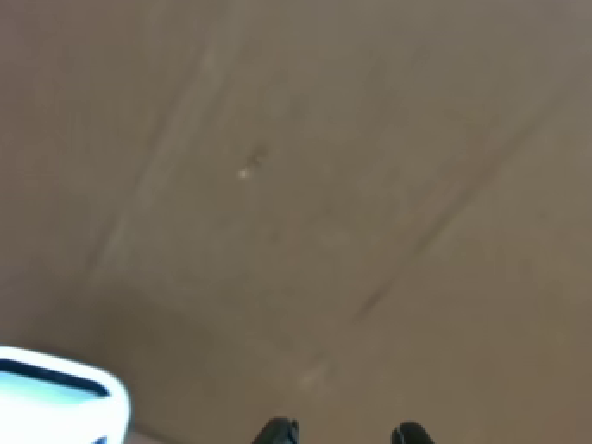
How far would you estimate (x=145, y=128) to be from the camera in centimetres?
28.0

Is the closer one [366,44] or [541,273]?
[366,44]

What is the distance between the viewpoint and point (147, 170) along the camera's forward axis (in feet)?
0.957

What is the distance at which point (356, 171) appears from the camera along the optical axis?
0.899 feet

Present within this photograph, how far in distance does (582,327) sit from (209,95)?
0.237 meters

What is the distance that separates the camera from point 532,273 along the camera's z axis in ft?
0.947

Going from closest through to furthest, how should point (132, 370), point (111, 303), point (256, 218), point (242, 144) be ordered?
point (242, 144) < point (256, 218) < point (111, 303) < point (132, 370)

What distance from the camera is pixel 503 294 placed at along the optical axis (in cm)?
29.9

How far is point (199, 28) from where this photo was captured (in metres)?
0.250

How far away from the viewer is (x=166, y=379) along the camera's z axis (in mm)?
372

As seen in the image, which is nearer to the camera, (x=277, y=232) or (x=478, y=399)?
(x=277, y=232)

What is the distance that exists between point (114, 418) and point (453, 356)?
0.193 meters

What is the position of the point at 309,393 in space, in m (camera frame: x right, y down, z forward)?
(0.010, 0.111, 0.361)

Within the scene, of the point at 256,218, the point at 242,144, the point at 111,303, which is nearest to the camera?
the point at 242,144

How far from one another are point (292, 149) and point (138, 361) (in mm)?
184

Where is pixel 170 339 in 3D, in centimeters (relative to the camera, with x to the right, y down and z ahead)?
(-7.7, 7.3, 35.3)

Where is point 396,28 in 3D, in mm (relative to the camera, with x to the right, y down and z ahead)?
(43, -81, 236)

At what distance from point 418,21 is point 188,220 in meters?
0.153

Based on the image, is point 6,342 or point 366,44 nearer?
point 366,44

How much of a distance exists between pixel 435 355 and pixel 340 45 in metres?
0.189

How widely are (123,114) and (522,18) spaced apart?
18.5 centimetres

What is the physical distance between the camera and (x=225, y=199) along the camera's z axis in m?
0.294

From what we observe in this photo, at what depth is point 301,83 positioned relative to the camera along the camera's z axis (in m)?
0.255
